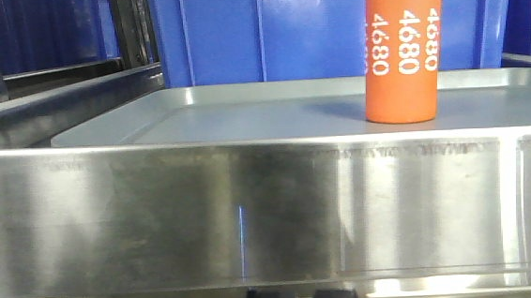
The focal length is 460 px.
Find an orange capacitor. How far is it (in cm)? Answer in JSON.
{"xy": [402, 53], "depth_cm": 27.5}
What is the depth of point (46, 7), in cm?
71.9
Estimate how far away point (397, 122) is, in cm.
29.1
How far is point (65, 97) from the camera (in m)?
0.367
